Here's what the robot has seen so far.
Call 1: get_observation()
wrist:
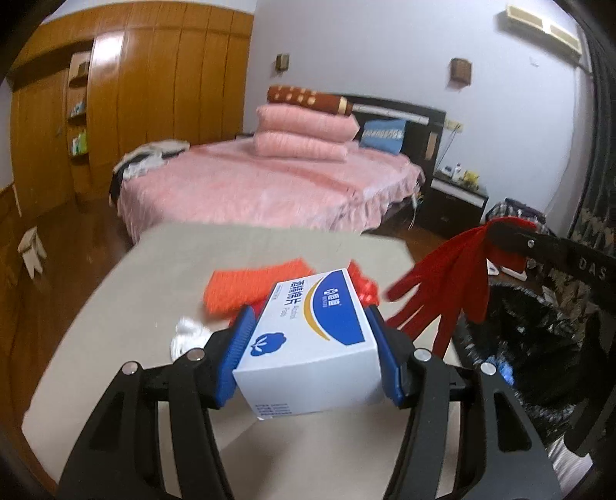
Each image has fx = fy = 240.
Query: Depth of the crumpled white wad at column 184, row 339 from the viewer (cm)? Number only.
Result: 21.9
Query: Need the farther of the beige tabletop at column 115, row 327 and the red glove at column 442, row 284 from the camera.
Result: beige tabletop
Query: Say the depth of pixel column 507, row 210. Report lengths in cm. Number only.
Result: 137.3
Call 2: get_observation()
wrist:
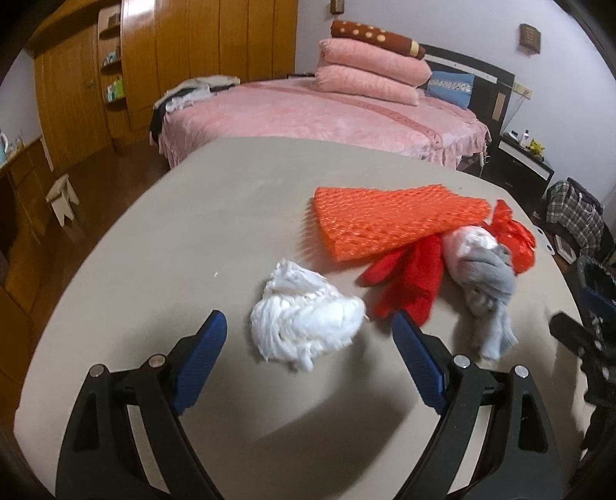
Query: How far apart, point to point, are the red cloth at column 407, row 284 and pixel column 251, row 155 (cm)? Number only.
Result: 28.0
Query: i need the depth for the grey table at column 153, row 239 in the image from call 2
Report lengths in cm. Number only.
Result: 19.1
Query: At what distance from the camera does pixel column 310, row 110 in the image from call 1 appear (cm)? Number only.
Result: 124.2
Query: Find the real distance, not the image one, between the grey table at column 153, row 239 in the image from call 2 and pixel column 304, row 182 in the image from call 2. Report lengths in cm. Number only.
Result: 17.4
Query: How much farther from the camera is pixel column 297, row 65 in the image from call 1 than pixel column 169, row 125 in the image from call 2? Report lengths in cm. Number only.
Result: 134.1
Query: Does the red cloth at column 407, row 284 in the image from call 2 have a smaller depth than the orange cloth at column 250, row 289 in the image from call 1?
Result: yes
